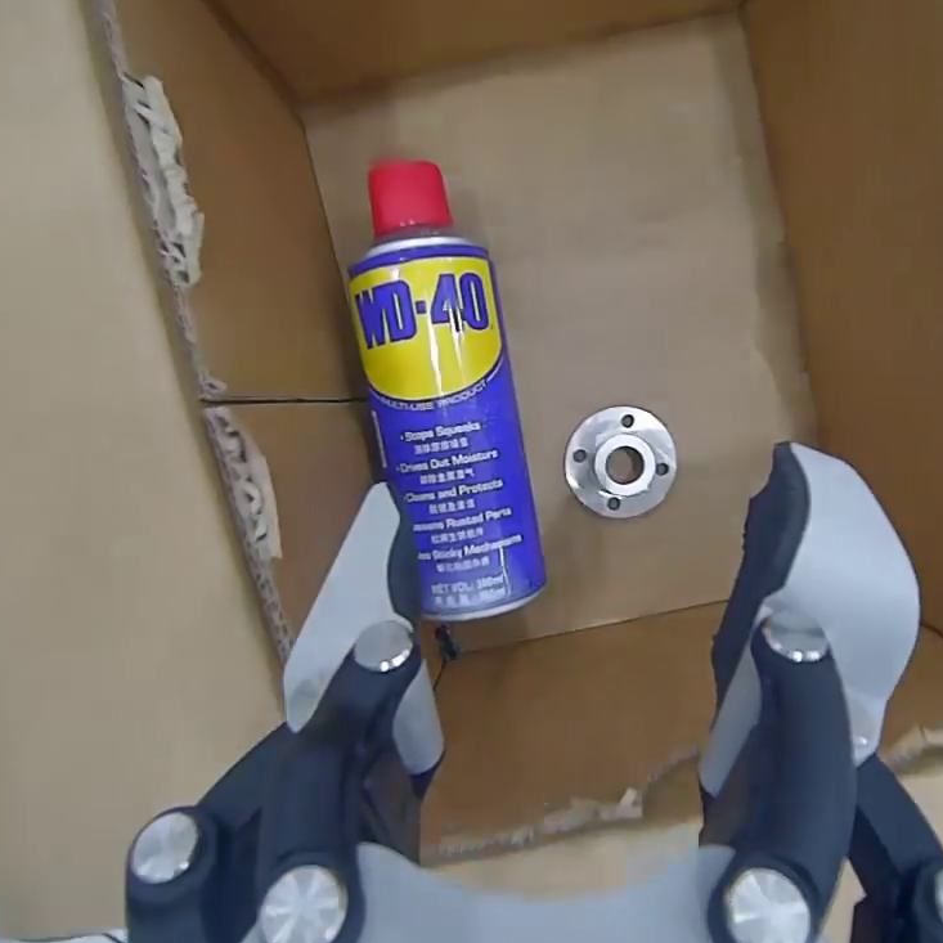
- Before I do anything, I need to know how wide the spray can is.
1. 59 millimetres
2. 113 millimetres
3. 214 millimetres
4. 31 millimetres
- 1
- how long the spray can is?
1. 94 millimetres
2. 193 millimetres
- 2
